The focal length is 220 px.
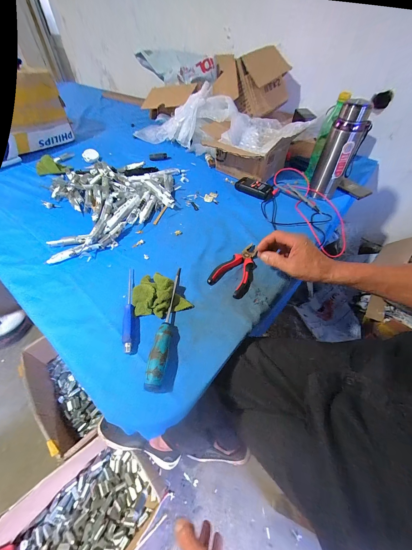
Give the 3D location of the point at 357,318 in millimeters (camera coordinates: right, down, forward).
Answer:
(723, 206, 1052)

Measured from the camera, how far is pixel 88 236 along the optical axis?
516 millimetres

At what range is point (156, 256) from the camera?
0.514 m

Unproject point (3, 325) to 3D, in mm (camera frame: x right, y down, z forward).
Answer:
(-894, 223, 972)

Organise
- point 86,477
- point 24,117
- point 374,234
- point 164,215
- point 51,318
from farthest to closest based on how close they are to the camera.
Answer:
1. point 374,234
2. point 24,117
3. point 86,477
4. point 164,215
5. point 51,318

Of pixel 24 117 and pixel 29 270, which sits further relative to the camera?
pixel 24 117

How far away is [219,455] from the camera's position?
752 millimetres

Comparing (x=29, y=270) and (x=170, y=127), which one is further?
(x=170, y=127)

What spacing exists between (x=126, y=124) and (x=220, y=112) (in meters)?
0.612

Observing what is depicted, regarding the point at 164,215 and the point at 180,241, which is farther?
the point at 164,215

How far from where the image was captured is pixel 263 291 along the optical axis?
448 millimetres

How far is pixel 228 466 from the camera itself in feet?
2.472

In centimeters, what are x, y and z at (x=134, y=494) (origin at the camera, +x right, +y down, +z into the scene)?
(-22.6, 69.4, 69.8)

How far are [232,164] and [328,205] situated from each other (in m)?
0.337

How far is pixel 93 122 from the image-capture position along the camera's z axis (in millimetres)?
1182

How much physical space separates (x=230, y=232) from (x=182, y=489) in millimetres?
835

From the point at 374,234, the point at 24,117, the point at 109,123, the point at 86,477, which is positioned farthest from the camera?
the point at 109,123

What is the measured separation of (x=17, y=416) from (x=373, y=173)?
1670mm

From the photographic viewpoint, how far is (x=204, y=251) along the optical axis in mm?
524

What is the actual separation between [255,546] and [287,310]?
2.596 ft

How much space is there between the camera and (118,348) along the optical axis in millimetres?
373

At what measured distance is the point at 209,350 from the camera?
1.246ft

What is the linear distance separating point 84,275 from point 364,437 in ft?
1.838
